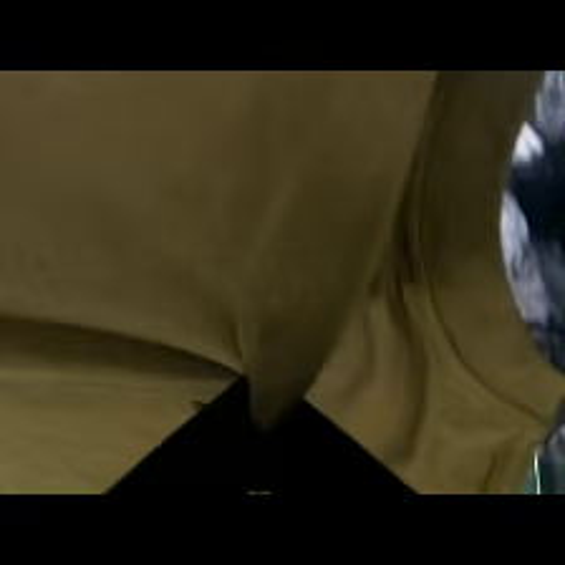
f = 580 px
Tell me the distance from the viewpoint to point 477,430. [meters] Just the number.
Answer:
0.259
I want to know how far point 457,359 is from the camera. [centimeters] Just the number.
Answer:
23.8
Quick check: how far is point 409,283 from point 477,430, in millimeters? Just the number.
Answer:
84
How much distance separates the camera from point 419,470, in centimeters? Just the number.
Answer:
28.2
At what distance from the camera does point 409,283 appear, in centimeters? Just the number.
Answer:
22.2
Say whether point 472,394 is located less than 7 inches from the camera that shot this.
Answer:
no
